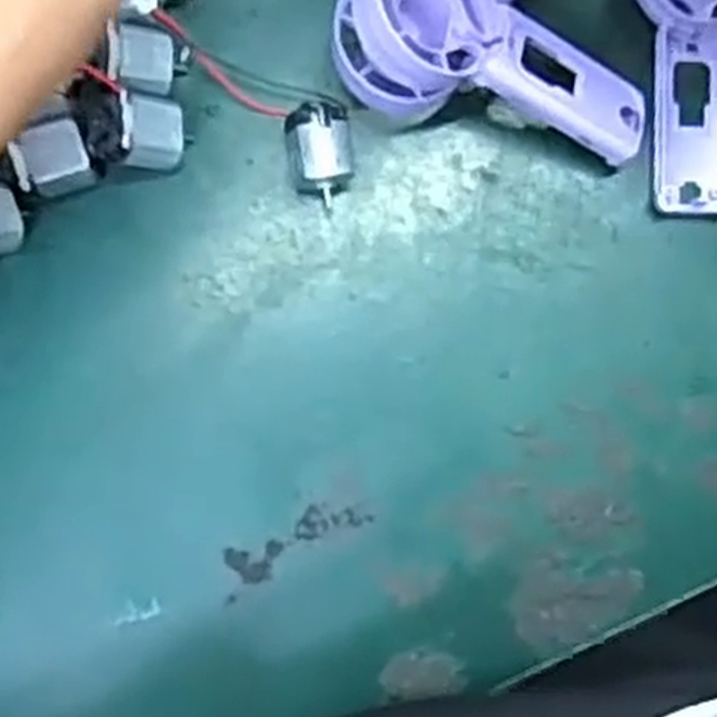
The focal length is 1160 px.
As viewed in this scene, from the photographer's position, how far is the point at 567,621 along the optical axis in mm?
345

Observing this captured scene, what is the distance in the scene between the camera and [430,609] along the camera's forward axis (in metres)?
0.34

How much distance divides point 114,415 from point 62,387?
0.02m

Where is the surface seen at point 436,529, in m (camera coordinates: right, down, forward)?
(0.023, 0.051, 0.345)

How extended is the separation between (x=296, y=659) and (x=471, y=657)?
2.01 inches

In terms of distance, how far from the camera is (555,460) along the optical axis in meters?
0.35

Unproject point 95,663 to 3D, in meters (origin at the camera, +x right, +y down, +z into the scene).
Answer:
(-0.074, 0.087, 0.345)

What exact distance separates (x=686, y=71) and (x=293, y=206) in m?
0.13

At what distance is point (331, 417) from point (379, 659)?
0.07 meters

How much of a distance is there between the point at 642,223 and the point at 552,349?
1.88 inches

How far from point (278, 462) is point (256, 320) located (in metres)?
0.04

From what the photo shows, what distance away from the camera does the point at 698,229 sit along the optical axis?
1.132 ft

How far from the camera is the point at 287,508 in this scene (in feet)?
1.13

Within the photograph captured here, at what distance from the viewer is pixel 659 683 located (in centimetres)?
34.3

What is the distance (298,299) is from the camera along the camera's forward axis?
0.35 m

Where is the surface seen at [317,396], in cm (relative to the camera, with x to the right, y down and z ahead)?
(-1.2, 1.1, 34.6)

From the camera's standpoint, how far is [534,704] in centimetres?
34.4

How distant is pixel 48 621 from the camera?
346 millimetres
